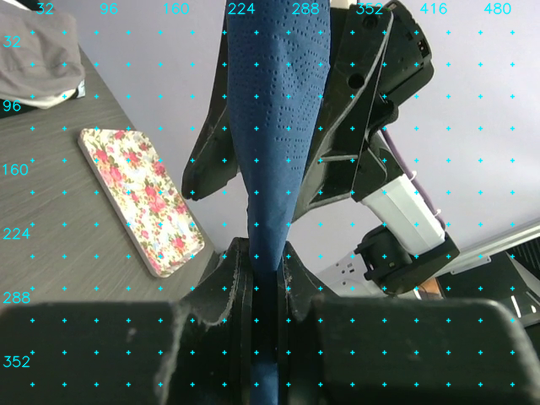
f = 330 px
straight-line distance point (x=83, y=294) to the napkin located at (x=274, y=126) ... 45.0 centimetres.
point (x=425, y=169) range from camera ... 78.1 centimetres.
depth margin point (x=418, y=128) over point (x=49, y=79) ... 28.2 centimetres.
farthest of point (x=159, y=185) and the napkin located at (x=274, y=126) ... Point (x=159, y=185).
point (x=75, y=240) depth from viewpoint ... 46.5 centimetres.
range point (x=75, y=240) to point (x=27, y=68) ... 24.4 centimetres.
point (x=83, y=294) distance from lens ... 43.6 centimetres.
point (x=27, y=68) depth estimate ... 44.7 centimetres.
